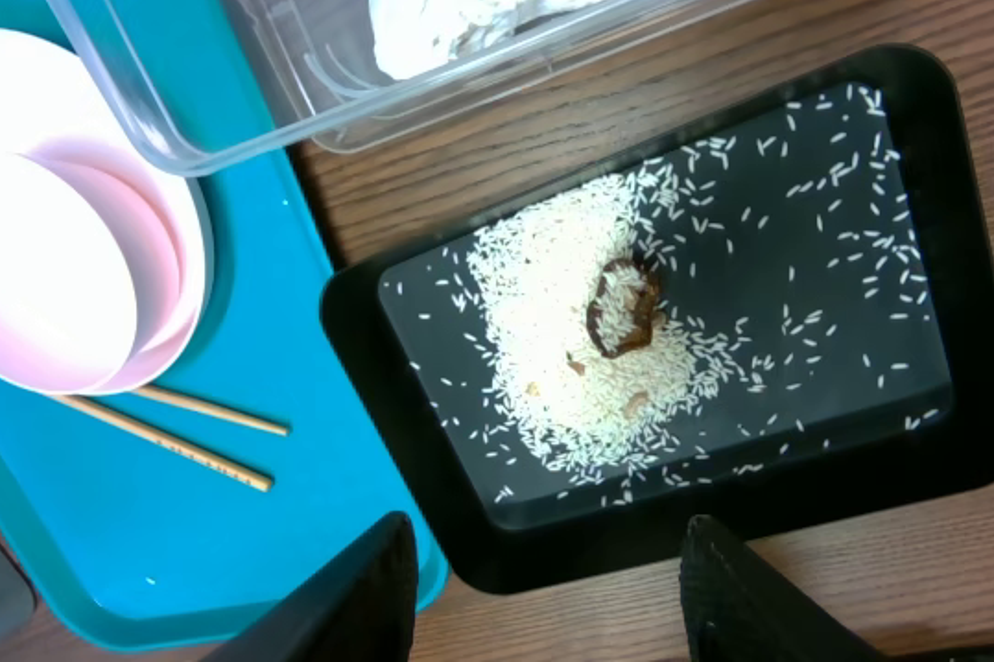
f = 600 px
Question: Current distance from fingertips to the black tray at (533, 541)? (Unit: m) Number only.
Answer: 0.256

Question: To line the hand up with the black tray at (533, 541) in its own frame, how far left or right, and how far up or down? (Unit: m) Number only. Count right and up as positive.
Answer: [-0.008, -0.177]

